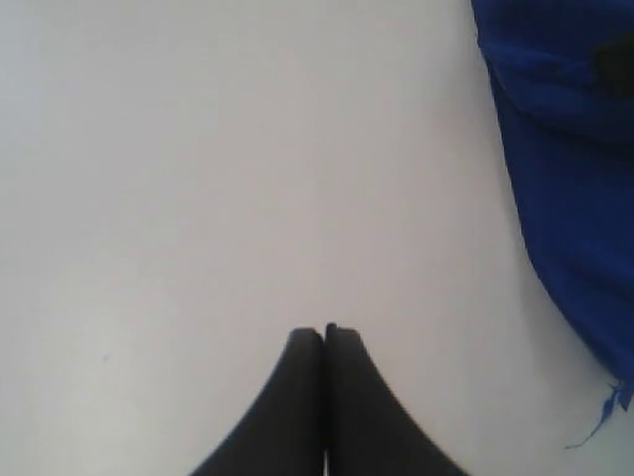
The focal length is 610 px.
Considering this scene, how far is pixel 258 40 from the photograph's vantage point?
0.39m

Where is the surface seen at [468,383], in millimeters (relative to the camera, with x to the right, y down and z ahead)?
(79, 75, 321)

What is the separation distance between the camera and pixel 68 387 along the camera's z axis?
1.054ft

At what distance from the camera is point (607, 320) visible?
321mm

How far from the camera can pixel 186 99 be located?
0.37 metres

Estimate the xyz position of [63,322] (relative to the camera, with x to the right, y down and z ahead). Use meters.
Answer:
(-0.136, 0.045, 0.331)

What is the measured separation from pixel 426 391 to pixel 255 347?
9.2cm

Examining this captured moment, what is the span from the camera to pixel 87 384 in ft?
1.06

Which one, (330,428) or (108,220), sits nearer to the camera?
(330,428)

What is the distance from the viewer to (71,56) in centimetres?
38.1

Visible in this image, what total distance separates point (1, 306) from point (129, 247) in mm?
73

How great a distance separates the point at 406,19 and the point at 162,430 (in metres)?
0.28

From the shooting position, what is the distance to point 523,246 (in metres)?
0.34

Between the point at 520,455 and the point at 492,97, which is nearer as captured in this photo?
the point at 520,455

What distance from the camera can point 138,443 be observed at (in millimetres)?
313

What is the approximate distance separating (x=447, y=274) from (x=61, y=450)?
219mm

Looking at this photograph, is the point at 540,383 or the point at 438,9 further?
the point at 438,9

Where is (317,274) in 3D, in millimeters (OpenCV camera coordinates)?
(0, 20, 339)

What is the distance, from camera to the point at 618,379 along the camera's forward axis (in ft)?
1.05

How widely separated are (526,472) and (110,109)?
1.004 ft

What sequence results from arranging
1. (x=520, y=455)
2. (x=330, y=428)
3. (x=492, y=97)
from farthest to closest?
1. (x=492, y=97)
2. (x=520, y=455)
3. (x=330, y=428)

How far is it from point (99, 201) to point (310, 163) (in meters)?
0.12

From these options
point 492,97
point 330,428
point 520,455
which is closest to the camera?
point 330,428
